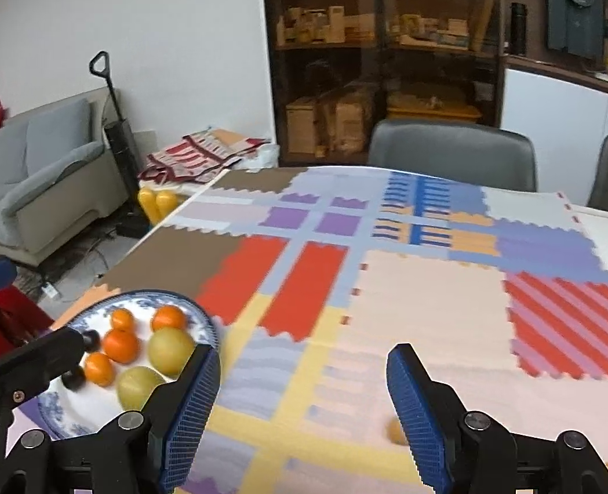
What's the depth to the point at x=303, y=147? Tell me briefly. It's 145.0 centimeters away.
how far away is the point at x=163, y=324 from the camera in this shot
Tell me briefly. About 34.2 centimeters.
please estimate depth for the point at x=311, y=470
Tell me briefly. Close to 24.0 centimeters.
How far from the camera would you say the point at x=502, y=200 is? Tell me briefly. The camera is 59.9 centimeters from the point at x=502, y=200.
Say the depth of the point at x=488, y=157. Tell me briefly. Approximately 65.8 centimeters.
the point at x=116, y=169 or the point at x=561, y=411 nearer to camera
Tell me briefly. The point at x=561, y=411 is nearer.
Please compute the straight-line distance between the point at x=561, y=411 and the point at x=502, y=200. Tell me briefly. ~44.9 centimeters
